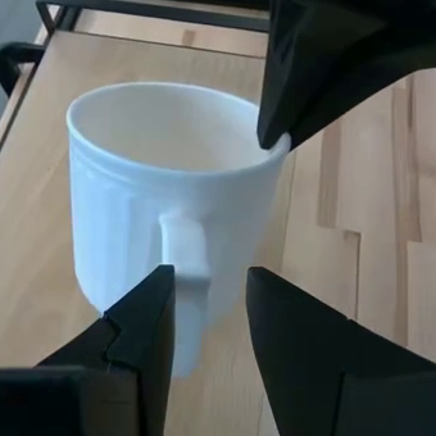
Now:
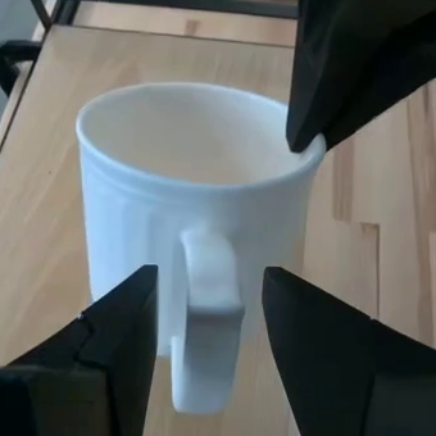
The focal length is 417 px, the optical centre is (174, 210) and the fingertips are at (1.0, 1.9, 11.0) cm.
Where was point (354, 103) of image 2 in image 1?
[315, 106]
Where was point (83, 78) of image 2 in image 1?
[83, 80]
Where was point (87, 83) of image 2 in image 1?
[86, 85]
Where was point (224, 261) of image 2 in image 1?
[195, 241]
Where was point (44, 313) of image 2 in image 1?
[35, 303]
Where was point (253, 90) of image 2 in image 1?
[233, 93]
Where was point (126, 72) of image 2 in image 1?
[123, 76]
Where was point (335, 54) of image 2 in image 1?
[298, 63]
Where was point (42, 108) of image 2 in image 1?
[43, 108]
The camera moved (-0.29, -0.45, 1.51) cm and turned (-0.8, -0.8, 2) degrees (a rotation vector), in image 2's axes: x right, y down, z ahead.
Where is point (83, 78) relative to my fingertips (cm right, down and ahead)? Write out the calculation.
Same point in image 1: (83, 80)
Lens distortion: small
Without the rotation = (83, 80) rotated by (0.8, 0.8, -2) degrees = (84, 77)
Disparity in x = 84 − 83 = 1 px, too small to triangulate
Depth by eye ≈ 29.6 cm
Right of the camera = (x − centre x) × depth ÷ focal length = (83 − 174) × 29.6 ÷ 417 = -6.5 cm
Down from the camera = (y − centre y) × depth ÷ focal length = (78 − 210) × 29.6 ÷ 417 = -9.4 cm
From the fingertips = (right, down, depth) − fingertips = (-6.5, -9.4, 29.6) − (1.0, 1.9, 11.0) = (-7.5, -11.3, 18.6) cm
Between the fingers? no
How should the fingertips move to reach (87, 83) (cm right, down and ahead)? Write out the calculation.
Same point in image 1: (86, 85)
Lens distortion: small
Without the rotation = (86, 85) rotated by (0.8, 0.8, -2) degrees = (87, 82)
Disparity in y = 82 − 83 = -1 px, too small to triangulate
Depth by eye ≈ 29.4 cm
Right of the camera = (x − centre x) × depth ÷ focal length = (87 − 174) × 29.4 ÷ 417 = -6.1 cm
Down from the camera = (y − centre y) × depth ÷ focal length = (83 − 210) × 29.4 ÷ 417 = -9.0 cm
From the fingertips = (right, down, depth) − fingertips = (-6.1, -9.0, 29.4) − (1.0, 1.9, 11.0) = (-7.1, -10.9, 18.4) cm
Between the fingers? no
